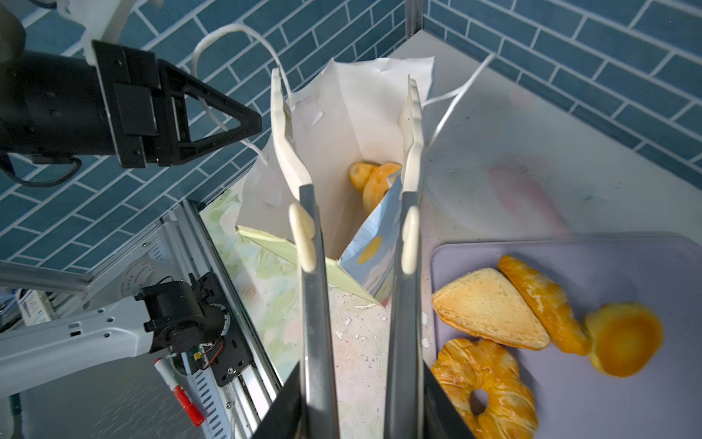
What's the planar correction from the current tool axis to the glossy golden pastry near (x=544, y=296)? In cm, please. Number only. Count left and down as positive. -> [-24.9, 13.0]
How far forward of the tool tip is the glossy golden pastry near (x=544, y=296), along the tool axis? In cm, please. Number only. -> 18.8
